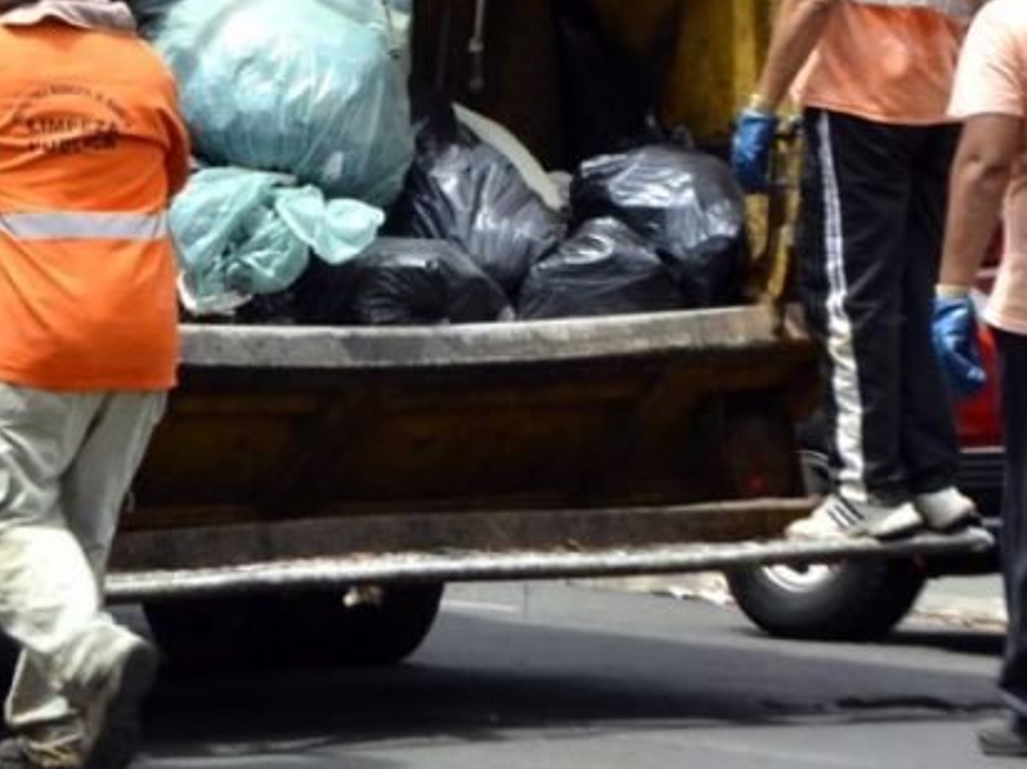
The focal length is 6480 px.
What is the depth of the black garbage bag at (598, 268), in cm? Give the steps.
Opposite edges: (514, 303), (681, 292)
Actual size ≈ 34.9 cm
Apparent size = √((681 - 514)² + (303 - 292)²) = 167 px
Depth = focal length × actual size / apparent size = 6480 × 34.9 / 167 = 1354.2 cm
